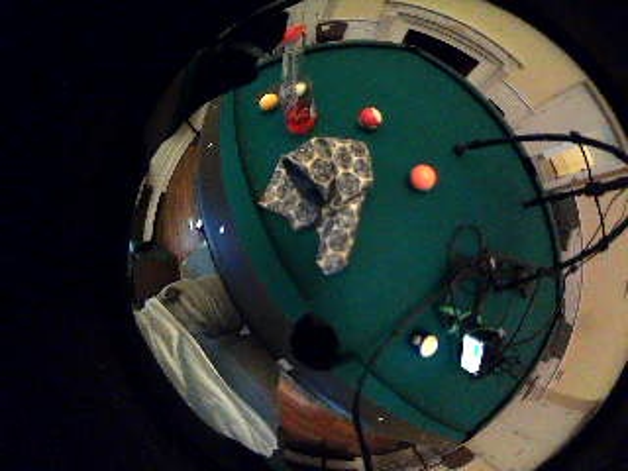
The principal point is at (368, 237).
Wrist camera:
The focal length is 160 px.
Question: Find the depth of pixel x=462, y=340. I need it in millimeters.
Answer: It's about 305 millimeters away.

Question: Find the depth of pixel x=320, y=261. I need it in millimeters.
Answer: It's about 254 millimeters away.

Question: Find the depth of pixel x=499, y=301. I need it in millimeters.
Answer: It's about 342 millimeters away.

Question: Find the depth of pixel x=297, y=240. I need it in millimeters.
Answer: It's about 289 millimeters away.

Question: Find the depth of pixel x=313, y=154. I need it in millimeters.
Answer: It's about 214 millimeters away.

